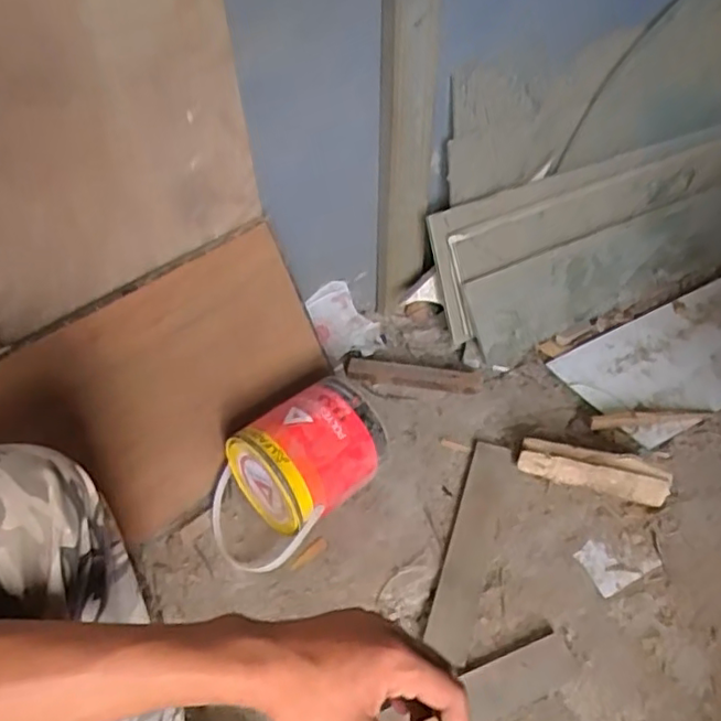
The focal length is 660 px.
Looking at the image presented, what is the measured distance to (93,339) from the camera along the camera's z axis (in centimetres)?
78.6

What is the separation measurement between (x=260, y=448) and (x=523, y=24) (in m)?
0.831

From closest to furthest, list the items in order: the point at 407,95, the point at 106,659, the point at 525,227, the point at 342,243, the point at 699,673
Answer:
the point at 106,659 < the point at 699,673 < the point at 407,95 < the point at 525,227 < the point at 342,243

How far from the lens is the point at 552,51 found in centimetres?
115.4

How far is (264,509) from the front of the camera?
86.5 centimetres

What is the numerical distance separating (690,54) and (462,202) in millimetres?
573

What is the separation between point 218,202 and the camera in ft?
2.886

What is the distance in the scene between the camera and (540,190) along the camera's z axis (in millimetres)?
1165

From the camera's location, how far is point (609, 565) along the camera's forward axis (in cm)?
85.1

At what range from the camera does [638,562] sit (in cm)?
85.2

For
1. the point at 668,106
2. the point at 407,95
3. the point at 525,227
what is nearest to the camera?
the point at 407,95

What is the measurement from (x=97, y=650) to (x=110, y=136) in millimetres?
547

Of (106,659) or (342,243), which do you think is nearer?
(106,659)

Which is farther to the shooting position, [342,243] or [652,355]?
[342,243]

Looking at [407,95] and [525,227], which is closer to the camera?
[407,95]

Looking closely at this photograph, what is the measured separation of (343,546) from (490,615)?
0.671ft

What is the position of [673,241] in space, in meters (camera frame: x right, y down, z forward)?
(0.609, -0.231, 1.296)

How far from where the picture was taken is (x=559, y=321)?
1172mm

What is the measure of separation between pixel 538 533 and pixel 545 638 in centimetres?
15.4

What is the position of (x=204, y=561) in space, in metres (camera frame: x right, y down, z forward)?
(-0.201, 0.259, 0.856)

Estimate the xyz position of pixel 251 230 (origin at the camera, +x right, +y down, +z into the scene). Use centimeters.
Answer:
(-14.9, -17.8, 91.4)

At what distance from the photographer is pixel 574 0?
1.137 metres

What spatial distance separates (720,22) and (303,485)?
3.989 feet
